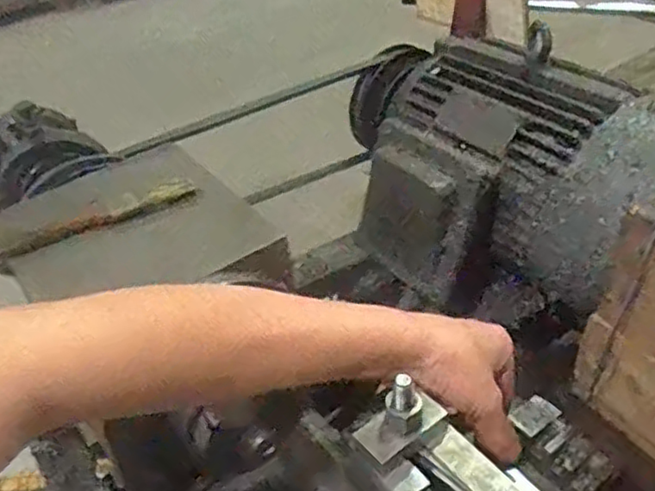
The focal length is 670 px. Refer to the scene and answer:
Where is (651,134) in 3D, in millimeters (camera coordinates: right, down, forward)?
(242, -83, 517)

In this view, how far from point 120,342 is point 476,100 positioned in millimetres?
424

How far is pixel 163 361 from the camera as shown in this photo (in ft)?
1.001

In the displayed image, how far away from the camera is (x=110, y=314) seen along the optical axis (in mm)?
299

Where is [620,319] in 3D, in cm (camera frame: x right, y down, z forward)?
(17.4, 4.4, 41.1)

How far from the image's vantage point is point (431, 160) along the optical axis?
566 millimetres

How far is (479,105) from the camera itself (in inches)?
23.78

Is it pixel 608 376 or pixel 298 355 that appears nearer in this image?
pixel 298 355

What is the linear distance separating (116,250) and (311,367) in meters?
0.182

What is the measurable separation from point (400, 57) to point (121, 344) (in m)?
0.539

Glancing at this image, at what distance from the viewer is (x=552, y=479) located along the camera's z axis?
0.430m

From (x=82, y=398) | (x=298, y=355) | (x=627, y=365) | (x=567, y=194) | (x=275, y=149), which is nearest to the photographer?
(x=82, y=398)

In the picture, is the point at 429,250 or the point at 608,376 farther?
the point at 429,250

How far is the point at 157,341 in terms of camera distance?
0.306 metres

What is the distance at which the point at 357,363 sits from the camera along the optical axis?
0.383 meters

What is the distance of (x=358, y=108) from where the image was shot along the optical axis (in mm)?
766

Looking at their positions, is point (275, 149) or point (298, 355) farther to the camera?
point (275, 149)

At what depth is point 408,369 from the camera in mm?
396

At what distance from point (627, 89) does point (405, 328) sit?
0.320 metres

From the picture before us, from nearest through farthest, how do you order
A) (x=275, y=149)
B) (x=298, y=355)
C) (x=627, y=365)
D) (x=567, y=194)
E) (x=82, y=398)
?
1. (x=82, y=398)
2. (x=298, y=355)
3. (x=627, y=365)
4. (x=567, y=194)
5. (x=275, y=149)

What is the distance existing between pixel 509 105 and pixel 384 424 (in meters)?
0.332

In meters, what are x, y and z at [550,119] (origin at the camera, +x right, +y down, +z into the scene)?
(0.186, -0.106, 0.572)

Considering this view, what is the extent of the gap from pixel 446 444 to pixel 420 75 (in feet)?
1.348
